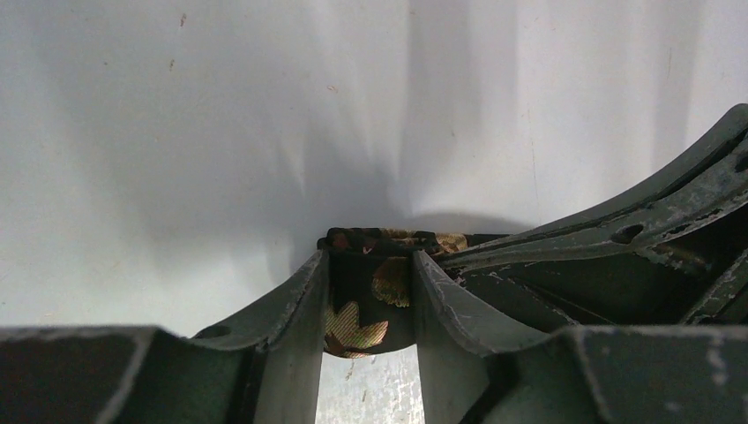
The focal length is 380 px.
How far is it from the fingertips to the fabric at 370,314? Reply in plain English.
Around 2.2 centimetres to the fabric at 370,314.

